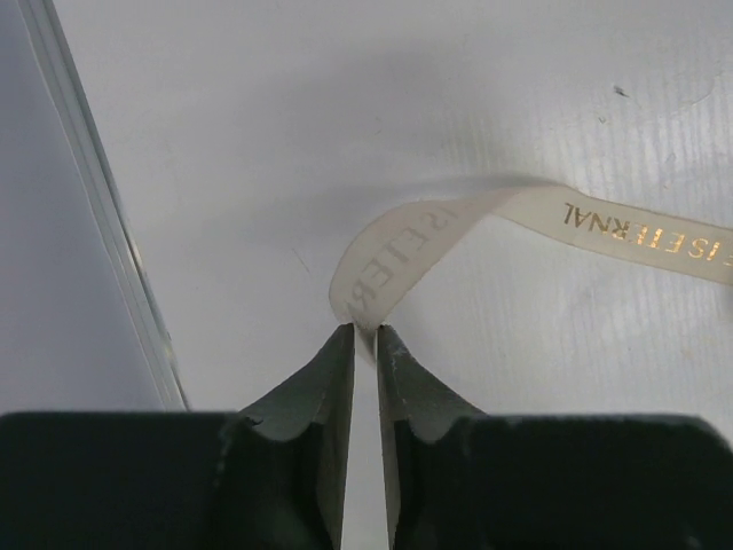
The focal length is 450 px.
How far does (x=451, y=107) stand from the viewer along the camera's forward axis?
0.22m

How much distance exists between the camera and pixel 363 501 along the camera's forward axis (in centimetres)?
31.2

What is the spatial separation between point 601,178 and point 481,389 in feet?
0.43

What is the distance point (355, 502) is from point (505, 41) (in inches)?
11.65

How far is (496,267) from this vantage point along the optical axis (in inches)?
9.39

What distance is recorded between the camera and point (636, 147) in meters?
0.20

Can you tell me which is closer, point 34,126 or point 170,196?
point 170,196

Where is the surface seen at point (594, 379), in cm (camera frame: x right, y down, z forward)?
(12.2, 5.3, 24.1)

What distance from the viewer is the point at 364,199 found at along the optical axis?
0.25 meters

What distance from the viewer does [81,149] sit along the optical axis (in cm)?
30.0

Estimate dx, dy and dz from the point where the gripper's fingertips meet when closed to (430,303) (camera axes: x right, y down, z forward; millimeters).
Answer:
(36, -5, 106)

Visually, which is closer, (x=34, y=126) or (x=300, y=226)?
(x=300, y=226)

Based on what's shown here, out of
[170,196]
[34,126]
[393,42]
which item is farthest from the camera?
[34,126]

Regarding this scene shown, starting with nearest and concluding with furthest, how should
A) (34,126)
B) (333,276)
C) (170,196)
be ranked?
(333,276), (170,196), (34,126)

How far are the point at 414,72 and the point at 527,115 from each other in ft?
0.19

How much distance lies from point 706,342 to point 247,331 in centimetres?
25.9

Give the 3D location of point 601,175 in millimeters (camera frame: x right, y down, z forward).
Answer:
(110, -50, 212)

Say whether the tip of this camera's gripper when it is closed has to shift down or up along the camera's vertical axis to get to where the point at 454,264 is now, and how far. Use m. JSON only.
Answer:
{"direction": "up", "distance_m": 0.027}

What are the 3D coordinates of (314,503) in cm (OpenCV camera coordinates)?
(-0.7, 3.0, 6.1)

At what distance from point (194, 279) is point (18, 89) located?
7.12 inches

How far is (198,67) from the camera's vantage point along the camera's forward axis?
25.4cm

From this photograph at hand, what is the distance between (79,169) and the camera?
1.007 feet

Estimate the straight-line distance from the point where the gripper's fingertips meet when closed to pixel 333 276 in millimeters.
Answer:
107

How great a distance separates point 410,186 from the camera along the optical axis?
0.784 feet

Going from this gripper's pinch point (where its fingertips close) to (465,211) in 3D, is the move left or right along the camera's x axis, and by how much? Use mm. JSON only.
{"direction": "right", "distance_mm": 52}

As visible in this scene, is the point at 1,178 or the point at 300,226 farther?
the point at 1,178

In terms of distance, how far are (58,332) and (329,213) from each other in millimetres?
232
